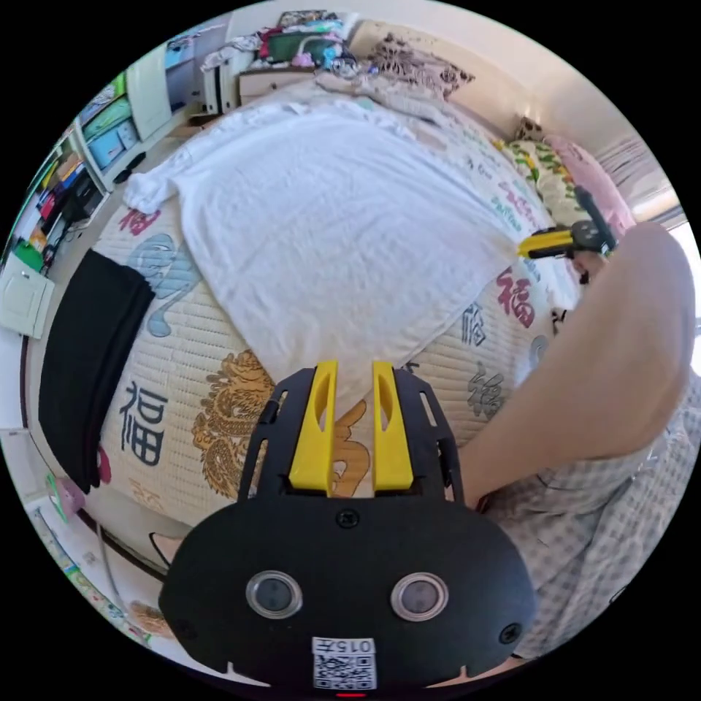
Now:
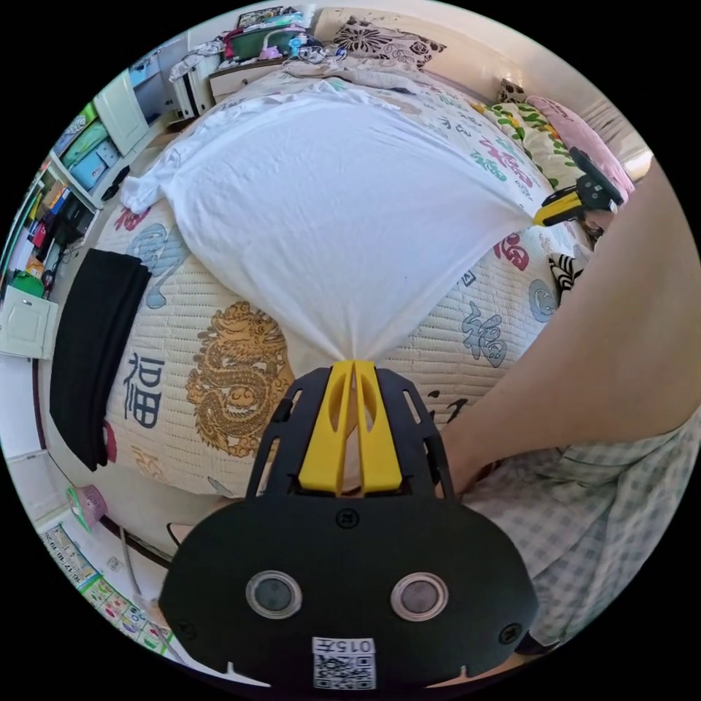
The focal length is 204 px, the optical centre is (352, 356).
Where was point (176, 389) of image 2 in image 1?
[180, 431]
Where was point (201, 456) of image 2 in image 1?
[208, 500]
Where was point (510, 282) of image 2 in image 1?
[515, 339]
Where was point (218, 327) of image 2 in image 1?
[230, 372]
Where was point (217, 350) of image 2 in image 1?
[227, 397]
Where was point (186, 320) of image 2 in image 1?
[193, 359]
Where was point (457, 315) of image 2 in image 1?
[465, 375]
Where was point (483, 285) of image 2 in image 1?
[490, 344]
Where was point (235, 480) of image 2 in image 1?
hidden
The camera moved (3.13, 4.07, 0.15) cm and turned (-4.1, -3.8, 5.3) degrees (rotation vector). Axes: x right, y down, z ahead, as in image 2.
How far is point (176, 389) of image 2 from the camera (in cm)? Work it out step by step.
In image 1: (180, 431)
Lens distortion: too large to triangulate
Depth ~ 15.7 cm
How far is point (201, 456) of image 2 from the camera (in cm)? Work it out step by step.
In image 1: (208, 500)
Lens distortion: too large to triangulate
Depth ~ 14.8 cm
